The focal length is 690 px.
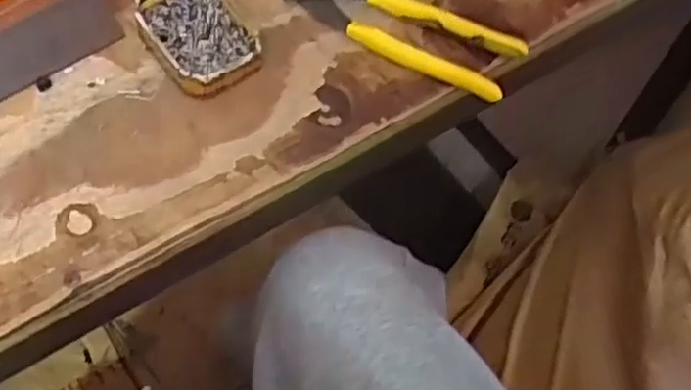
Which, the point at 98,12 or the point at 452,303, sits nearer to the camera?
the point at 98,12

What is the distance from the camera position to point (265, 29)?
0.476m

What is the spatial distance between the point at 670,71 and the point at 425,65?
428 mm

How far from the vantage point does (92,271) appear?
14.91 inches

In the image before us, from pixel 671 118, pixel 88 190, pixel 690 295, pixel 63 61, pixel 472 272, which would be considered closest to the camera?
pixel 88 190

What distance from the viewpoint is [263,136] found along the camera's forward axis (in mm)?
433

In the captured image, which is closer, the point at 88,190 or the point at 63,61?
the point at 88,190

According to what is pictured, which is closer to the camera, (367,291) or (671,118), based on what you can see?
(367,291)

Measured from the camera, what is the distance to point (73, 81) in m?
0.446

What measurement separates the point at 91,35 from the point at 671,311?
0.531m

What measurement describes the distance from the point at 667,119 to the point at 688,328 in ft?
0.892

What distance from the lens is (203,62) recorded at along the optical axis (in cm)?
44.9

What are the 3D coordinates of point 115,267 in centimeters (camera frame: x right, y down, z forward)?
(-13.0, 4.1, 38.2)

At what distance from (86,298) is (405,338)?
0.186m

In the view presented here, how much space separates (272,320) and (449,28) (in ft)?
0.734

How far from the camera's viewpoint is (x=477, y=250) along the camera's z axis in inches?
37.93

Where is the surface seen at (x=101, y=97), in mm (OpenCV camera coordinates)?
(-159, -64, 443)

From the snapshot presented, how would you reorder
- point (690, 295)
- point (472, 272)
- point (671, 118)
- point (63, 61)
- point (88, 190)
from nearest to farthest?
1. point (88, 190)
2. point (63, 61)
3. point (690, 295)
4. point (671, 118)
5. point (472, 272)

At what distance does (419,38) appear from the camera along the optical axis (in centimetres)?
47.3

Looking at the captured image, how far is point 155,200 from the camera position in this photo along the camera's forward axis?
0.404 metres

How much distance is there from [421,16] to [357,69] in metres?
0.062

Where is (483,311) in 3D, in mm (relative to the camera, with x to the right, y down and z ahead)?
(176, 149, 908)

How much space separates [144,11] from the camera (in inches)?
18.20
